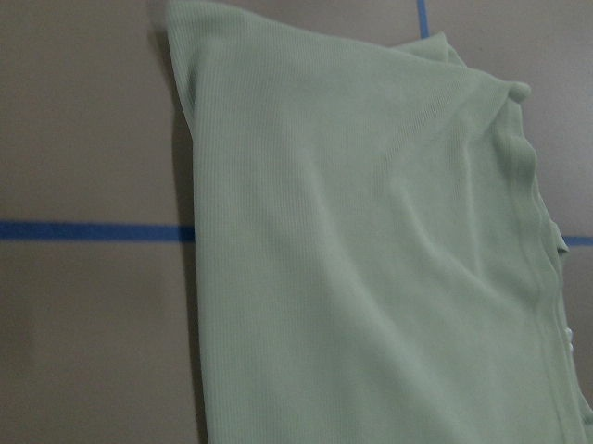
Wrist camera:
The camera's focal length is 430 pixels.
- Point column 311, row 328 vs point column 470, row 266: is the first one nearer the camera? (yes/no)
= Yes.
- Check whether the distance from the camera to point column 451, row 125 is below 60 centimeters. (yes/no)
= Yes.
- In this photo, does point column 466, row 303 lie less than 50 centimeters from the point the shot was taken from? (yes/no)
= Yes.
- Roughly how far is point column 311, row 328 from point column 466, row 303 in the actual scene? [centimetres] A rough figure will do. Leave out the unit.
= 14
